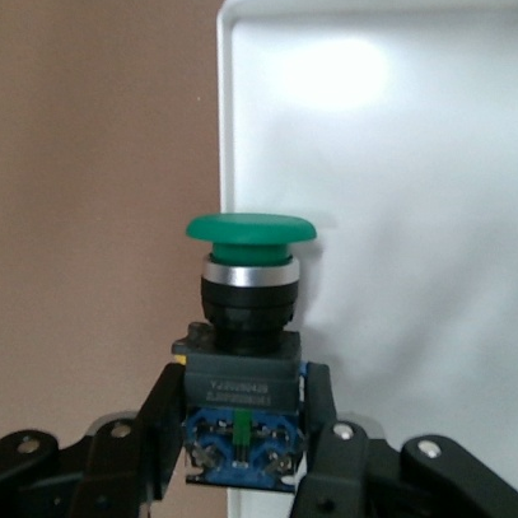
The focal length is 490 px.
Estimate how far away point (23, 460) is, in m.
0.104
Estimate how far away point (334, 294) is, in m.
0.186
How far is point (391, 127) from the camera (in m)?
0.170
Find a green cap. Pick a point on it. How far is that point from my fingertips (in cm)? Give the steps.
Where the fingertips would meet: pixel (248, 393), depth ≈ 16.4 cm
Green cap: pixel (247, 238), depth ≈ 14.9 cm
Ahead = object depth - fingertip depth = 14.9 - 16.4 = -1.5 cm
Right of the fingertips ≈ 0.1 cm
Down from the fingertips ≈ -5.2 cm
Straight-line distance = √(ahead² + right² + down²) = √((-1.5)² + 0.1² + (-5.2)²) = 5.4 cm
